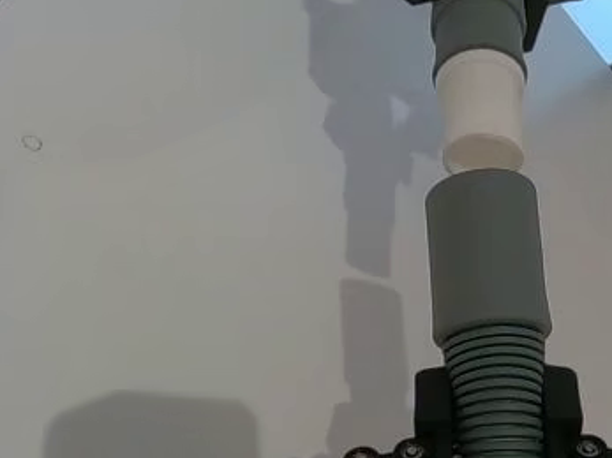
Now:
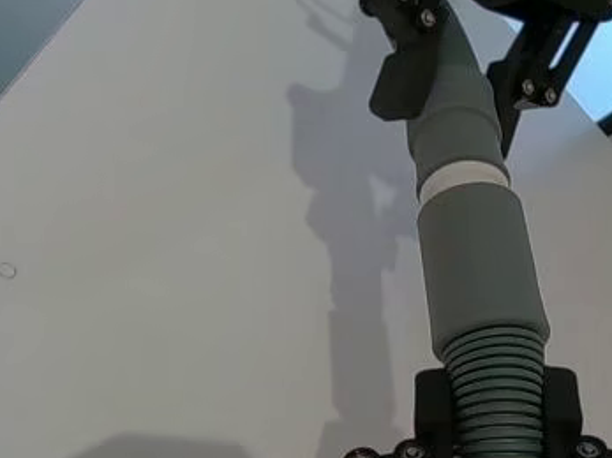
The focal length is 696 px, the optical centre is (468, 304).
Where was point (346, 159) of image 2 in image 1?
[363, 73]
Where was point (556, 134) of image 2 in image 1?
[570, 77]
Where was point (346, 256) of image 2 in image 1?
[364, 168]
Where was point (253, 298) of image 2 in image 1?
[273, 198]
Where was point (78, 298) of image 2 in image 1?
[102, 179]
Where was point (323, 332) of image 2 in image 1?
[342, 238]
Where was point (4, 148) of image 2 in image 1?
[25, 25]
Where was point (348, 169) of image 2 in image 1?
[365, 84]
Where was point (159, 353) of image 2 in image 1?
[182, 241]
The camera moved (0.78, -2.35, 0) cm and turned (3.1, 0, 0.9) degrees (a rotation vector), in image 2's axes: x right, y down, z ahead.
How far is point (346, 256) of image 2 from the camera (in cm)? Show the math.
Match in image 1: (364, 168)
Lens distortion: small
With the camera's turn undone = (364, 168) rotated by (-3.1, 0, -0.9) degrees = (363, 208)
Shift in y = 208 - 256 = -48 px
Pixels from centre = 208 - 304 = -96 px
Depth = (focal length × move down - pixels from centre × move ahead) / shift = (696 × (-2.35) - (-96) × 0) / (-48) = (-1635.6 - 0) / (-48) = -1635.6 / (-48) = 34.1 cm
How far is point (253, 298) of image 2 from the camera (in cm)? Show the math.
Match in image 1: (273, 198)
Lens distortion: small
With the camera's turn undone = (273, 198) rotated by (-3.1, 0, -0.9) degrees = (273, 239)
Shift in y = 239 - 298 = -59 px
Pixels from centre = 239 - 304 = -65 px
Depth = (focal length × move down - pixels from centre × move ahead) / shift = (696 × (-2.35) - (-65) × 0) / (-59) = (-1635.6 - 0) / (-59) = -1635.6 / (-59) = 27.7 cm
